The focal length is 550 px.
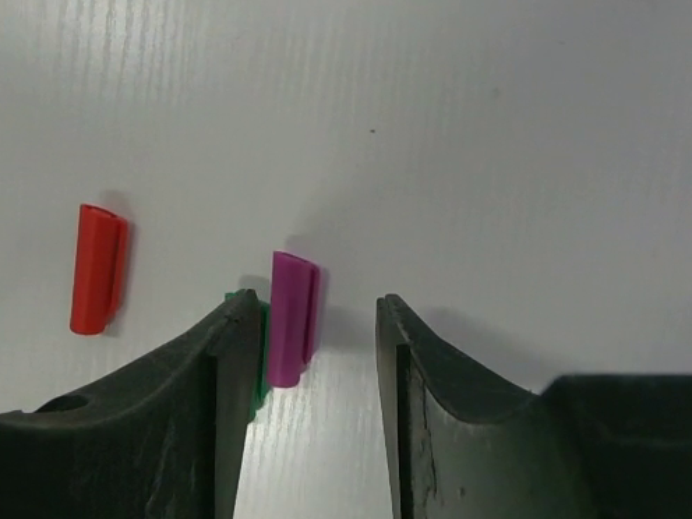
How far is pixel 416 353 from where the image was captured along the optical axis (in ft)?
0.319

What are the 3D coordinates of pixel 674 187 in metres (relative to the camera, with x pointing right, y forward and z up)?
(0.094, 0.157, 0.021)

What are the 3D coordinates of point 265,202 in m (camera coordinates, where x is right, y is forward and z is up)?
(-0.025, 0.172, 0.018)

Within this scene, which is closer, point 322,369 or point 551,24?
point 551,24

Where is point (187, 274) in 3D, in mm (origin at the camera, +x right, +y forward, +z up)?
(-52, 179, -5)

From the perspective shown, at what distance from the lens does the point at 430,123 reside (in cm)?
16.2

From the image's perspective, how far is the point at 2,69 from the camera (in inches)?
6.92

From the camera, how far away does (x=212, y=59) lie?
16.7 centimetres

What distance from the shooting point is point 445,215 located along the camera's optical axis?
0.166 metres

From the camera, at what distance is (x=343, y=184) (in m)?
0.168

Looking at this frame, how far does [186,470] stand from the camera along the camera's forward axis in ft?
0.273

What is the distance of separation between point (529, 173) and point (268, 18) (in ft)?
0.299

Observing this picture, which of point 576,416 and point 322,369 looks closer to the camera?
point 576,416

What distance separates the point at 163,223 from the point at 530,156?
4.57 inches

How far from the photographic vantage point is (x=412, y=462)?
0.076m

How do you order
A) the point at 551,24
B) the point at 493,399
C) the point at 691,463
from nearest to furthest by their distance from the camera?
the point at 691,463, the point at 493,399, the point at 551,24

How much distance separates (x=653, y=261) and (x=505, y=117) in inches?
2.37

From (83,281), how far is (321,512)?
10.9 centimetres

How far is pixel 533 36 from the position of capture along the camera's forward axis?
15.5cm

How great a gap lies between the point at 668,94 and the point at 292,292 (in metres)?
0.122

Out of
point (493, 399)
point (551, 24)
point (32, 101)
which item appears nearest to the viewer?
point (493, 399)

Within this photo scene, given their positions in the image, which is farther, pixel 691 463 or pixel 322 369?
pixel 322 369

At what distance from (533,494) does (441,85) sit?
0.139m
